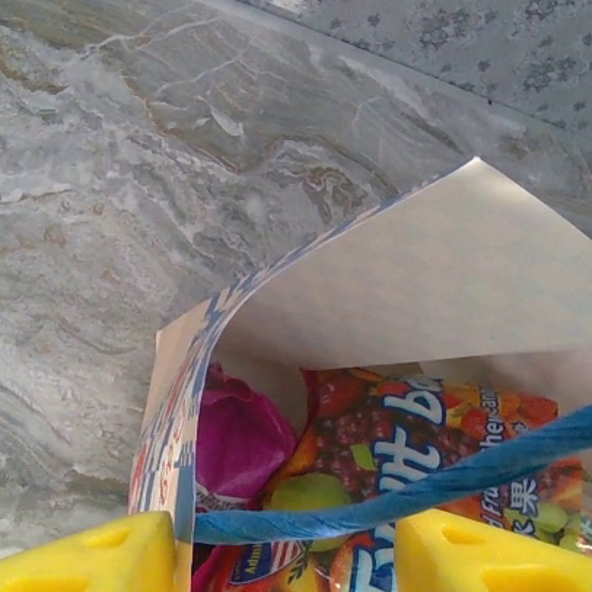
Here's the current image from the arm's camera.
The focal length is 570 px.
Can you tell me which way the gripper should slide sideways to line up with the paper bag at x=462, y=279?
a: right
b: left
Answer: a
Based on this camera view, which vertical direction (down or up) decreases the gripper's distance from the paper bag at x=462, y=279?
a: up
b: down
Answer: a
